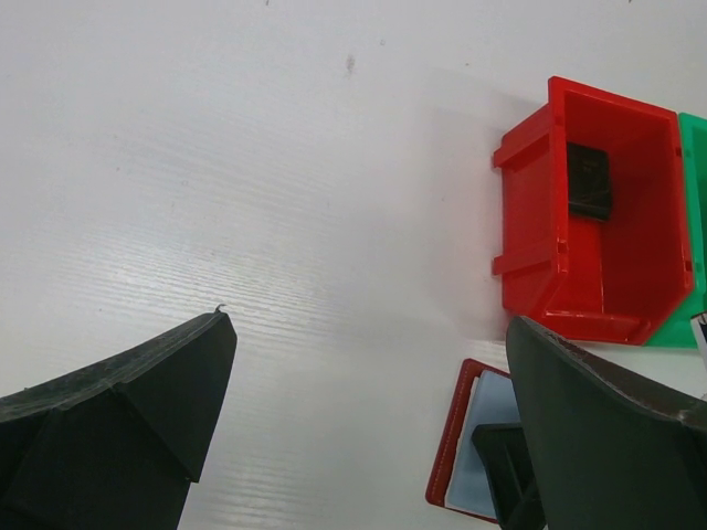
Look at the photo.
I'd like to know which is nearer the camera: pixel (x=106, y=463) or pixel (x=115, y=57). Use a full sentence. Measured from the camera, the closer of pixel (x=106, y=463) and pixel (x=115, y=57) is pixel (x=106, y=463).
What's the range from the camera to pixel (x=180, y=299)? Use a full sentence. As far as I can tell, pixel (x=180, y=299) is 12.0 inches from the camera.
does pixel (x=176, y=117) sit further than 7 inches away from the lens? yes
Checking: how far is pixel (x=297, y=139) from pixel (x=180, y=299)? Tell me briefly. The straight-line distance between pixel (x=297, y=139) and pixel (x=180, y=299) is 5.4 inches.
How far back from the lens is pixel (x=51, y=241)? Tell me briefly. The depth of pixel (x=51, y=241) is 11.5 inches.
